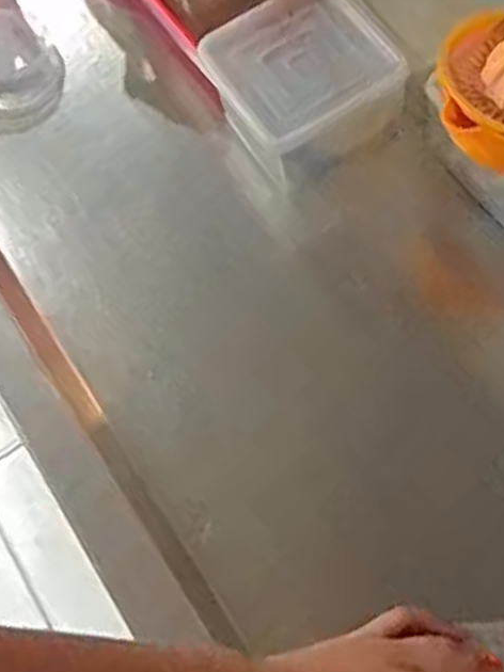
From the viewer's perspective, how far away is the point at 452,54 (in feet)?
2.115

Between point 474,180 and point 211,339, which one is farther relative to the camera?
point 211,339

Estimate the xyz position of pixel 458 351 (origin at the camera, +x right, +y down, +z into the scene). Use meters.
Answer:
(0.192, 0.014, 0.786)

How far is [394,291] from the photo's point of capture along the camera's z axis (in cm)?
79.0

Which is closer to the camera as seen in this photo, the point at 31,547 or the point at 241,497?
the point at 241,497

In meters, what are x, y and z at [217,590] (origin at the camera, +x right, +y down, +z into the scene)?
(-0.027, 0.214, 0.764)

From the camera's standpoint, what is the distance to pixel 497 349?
2.563 feet

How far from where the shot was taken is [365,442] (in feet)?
2.592

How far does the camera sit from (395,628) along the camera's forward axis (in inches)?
23.24

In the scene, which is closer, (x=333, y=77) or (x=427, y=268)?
(x=333, y=77)

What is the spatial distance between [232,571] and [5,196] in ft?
1.302

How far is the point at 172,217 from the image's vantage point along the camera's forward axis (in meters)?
0.796

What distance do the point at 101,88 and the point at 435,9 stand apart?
33.2 cm

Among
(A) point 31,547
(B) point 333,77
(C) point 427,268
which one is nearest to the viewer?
(B) point 333,77

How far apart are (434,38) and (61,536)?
1.302 meters

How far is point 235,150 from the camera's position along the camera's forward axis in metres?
0.786

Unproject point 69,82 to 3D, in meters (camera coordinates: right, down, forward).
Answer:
(-0.179, -0.251, 0.844)

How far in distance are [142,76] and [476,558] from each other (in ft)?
1.784

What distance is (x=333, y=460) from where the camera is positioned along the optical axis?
2.592ft

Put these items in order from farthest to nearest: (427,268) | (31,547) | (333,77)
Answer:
(31,547)
(427,268)
(333,77)

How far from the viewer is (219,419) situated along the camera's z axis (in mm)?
795

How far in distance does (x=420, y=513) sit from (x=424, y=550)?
31mm
